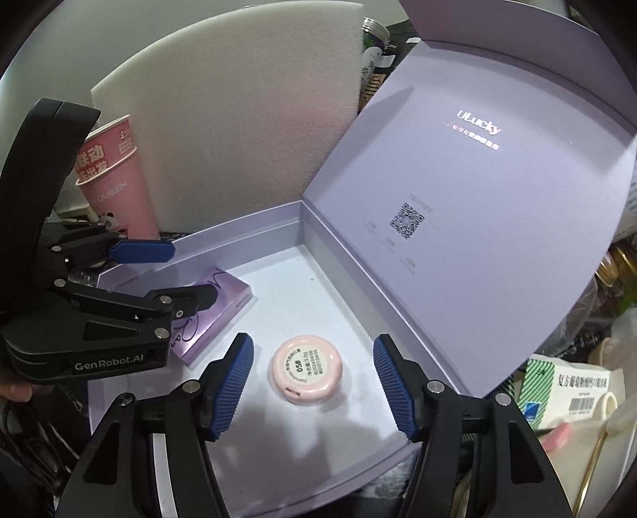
* **depth margin the spot at (296, 307) over the spot at (358, 403) (inches):** 2.3
* **range to the spot at (364, 393) (inches):** 6.4
* **Euclidean distance the spot at (374, 322) to the spot at (358, 403) (inches):** 2.5
* **distance the spot at (368, 317) to the spot at (161, 208) (inches):** 11.2
* **depth to the spot at (374, 322) (inches):** 7.0
* **camera-nearest of the spot at (368, 317) and the spot at (161, 208):** spot at (368, 317)
